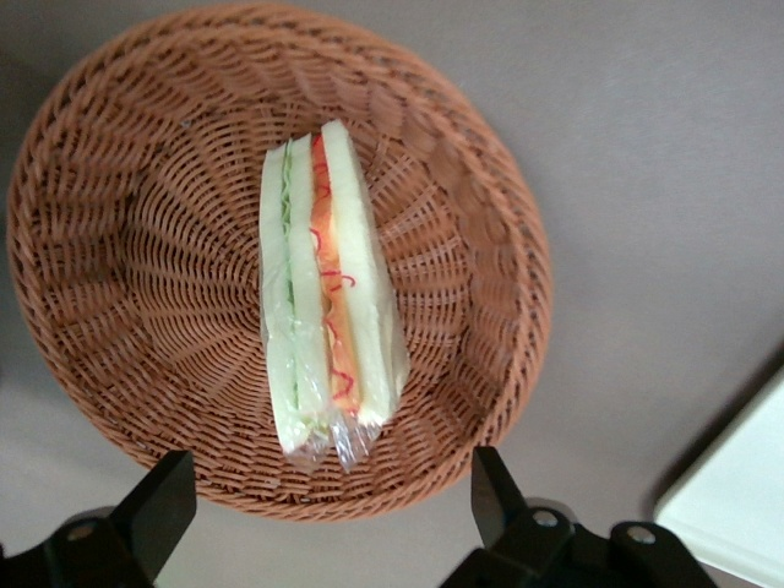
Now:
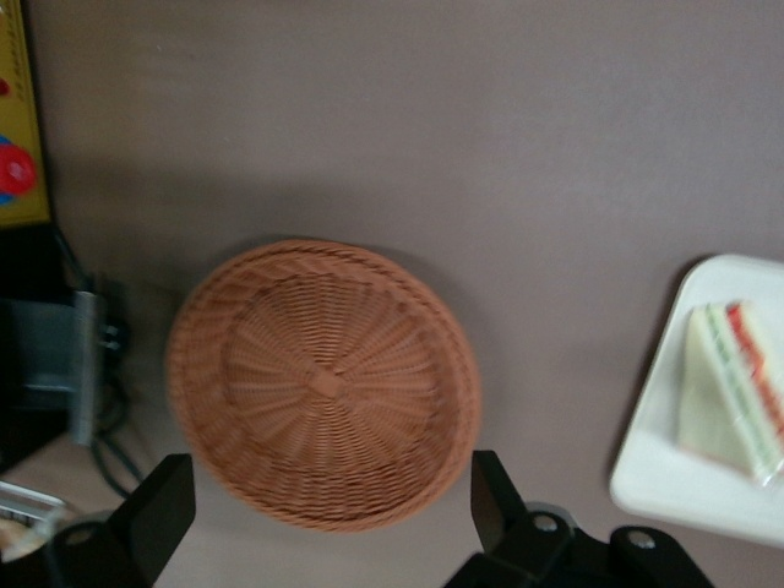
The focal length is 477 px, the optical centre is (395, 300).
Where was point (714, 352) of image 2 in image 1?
out of view
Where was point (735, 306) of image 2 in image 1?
out of view
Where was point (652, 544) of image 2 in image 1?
on the gripper
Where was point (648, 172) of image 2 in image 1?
out of view
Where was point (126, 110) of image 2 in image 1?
out of view
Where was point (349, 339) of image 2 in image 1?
hidden
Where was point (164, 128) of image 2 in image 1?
out of view
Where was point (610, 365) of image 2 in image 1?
[717, 358]
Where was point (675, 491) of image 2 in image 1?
[730, 537]
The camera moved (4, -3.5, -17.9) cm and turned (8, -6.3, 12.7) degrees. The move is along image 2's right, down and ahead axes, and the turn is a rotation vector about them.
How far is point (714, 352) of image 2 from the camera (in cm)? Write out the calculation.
In image 1: out of view, so can't triangulate
Estimated depth ≈ 42.6 cm
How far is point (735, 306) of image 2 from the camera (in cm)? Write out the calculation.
In image 1: out of view, so can't triangulate
Estimated depth ≈ 42.1 cm
